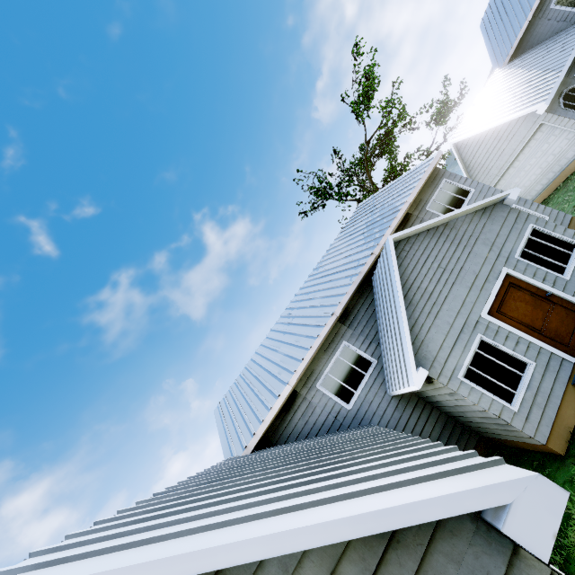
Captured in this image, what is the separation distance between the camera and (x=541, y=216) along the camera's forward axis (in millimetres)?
11961

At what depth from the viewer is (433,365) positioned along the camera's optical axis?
739 centimetres

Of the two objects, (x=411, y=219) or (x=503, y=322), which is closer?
(x=503, y=322)

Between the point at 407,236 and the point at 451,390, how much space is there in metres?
4.51

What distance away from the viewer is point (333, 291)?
1223cm

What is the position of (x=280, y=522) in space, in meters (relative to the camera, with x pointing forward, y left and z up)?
(2.35, 0.06, -1.92)

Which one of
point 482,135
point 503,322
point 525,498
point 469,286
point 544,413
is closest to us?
point 525,498

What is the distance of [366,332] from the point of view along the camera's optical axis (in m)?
10.9

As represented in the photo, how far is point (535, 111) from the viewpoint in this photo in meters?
14.7

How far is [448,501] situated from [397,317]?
20.8 ft

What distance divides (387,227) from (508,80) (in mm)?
15657

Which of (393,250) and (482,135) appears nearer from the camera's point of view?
(393,250)

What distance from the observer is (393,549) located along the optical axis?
227 centimetres

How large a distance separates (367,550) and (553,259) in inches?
376

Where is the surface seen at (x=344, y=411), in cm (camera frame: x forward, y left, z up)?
(992, -197, -426)

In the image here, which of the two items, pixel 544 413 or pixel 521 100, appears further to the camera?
pixel 521 100

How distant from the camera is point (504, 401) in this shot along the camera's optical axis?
22.7ft

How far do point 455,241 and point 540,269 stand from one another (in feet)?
7.51

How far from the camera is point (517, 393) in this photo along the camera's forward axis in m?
6.94

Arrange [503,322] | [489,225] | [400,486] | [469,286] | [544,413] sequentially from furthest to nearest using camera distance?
1. [489,225]
2. [469,286]
3. [503,322]
4. [544,413]
5. [400,486]

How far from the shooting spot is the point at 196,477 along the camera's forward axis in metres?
6.12

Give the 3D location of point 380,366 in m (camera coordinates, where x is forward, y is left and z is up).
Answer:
(10.36, -3.35, -2.83)

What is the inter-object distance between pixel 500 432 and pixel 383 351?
3723 millimetres
